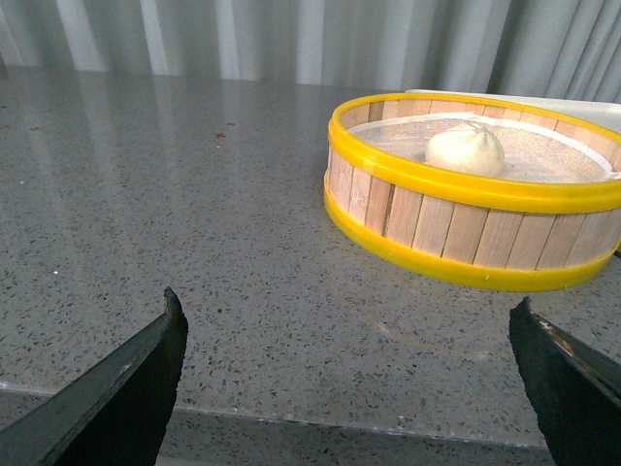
Relative to my gripper, is the cream-white bun on the left or the right?
Options: left | right
=> right
Does the TCP fall short of the cream-white bun after 9.7 centimetres along its heading?
Options: No | Yes
=> Yes
